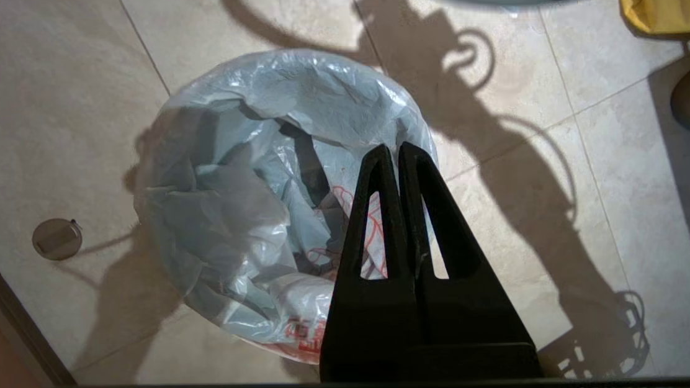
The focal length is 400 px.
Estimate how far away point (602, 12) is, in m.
0.709
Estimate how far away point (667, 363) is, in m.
0.846
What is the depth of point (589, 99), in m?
0.723
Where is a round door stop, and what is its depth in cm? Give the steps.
Position in the image: (56, 234)
Opposite edges: (57, 218), (57, 260)
Apparent span = 260 - 218 = 42 px
True span: about 5.9 cm
Distance from the camera = focal length * true span / apparent span = 400 * 5.9 / 42 = 56.2 cm
